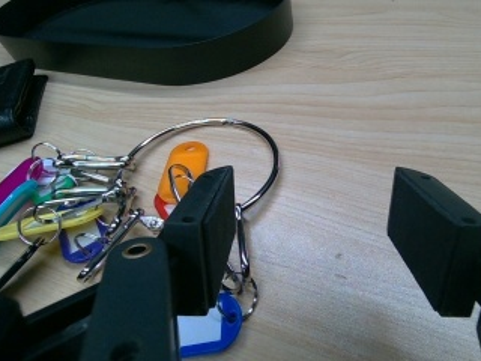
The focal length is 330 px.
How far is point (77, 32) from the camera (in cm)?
32.9
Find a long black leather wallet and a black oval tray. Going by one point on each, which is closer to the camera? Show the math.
Long black leather wallet: pixel (6, 86), depth ~ 23.6 cm
Black oval tray: pixel (56, 30), depth ~ 33.8 cm
Depths: 23.6 < 33.8
Answer: long black leather wallet
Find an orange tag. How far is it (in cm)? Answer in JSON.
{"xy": [188, 154], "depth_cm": 18.5}
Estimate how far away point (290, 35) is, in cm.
26.7
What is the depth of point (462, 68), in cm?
21.2
